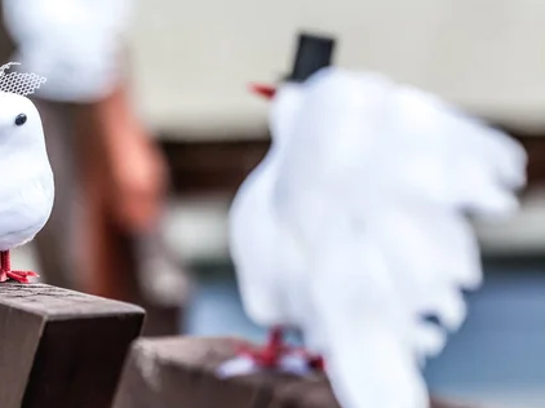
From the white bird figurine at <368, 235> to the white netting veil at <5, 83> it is 5.4 inches.
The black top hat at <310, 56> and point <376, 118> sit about 3.9 inches from each other.
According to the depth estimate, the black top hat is 31.3 inches from the camera.
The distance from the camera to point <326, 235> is 28.1 inches.
